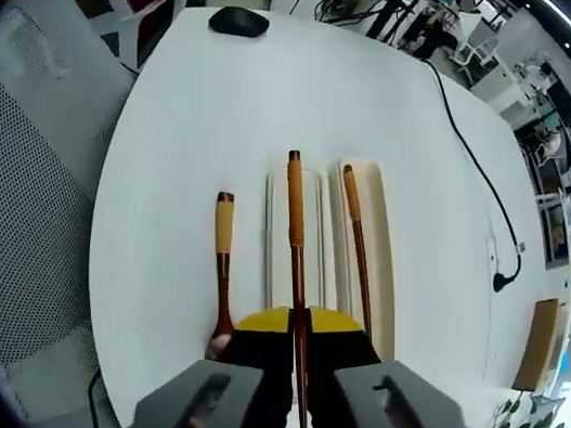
How much farther off is the black mouse at <239, 22> than the wooden-handled spoon at <221, 260>? (Unit: inches)
=> 2.8
Estimate how far from the lens the white table at <207, 116> is. (Unit: inches)
=> 8.9
What's the camera's distance to the wooden handle at <294, 196>? (Unit: inches)
=> 5.4
Give me the direct distance from the cream cutlery case at <315, 222> to the black mouse at <239, 22>. (Unit: inches)
=> 12.8
Find the distance between the cream cutlery case at <315, 222> and the camera. (Unit: inches)
=> 8.8
What is the depth value of the surface at <285, 210>? (Unit: inches)
=> 8.6
is the camera less than 4in away from the surface at <165, 90>
Reply YES or NO.
=> NO
Tell me the distance from the viewpoint to the surface at <373, 275>. (Unit: inches)
=> 8.3
